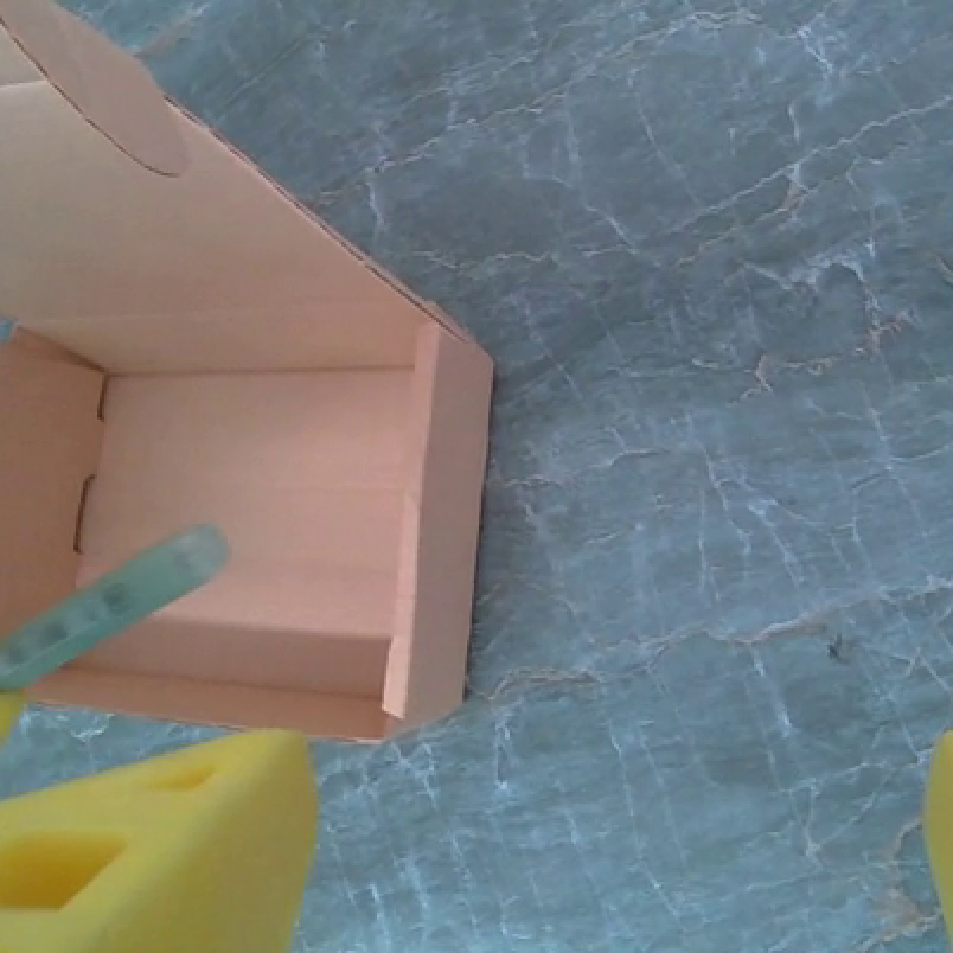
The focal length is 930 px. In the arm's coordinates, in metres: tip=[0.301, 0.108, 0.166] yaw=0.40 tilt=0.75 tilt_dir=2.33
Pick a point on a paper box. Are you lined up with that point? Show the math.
Paper box: pixel (252, 456)
Spot straight below the gripper: (807, 697)
Error right in the picture ≈ -0.171 m
Error up in the picture ≈ 0.072 m
Picture right, in the arm's axes = (cos(yaw), sin(yaw)) = (cos(0.40), sin(0.40)) = (0.921, 0.389)
Picture up, in the arm's axes = (-sin(yaw), cos(yaw)) = (-0.389, 0.921)
Move = error right * picture right + error up * picture up = -0.171 * (0.921, 0.389) + 0.072 * (-0.389, 0.921) = (-0.185, 0.000) m
Target = tip + move = (0.301, 0.108) + (-0.185, 0.000) = (0.116, 0.108) m
Length of the move = sqrt((-0.185)^2 + 0.000^2) = 0.185 m
Lined up (within 0.02 m)? 0.185 >= 0.02, so no
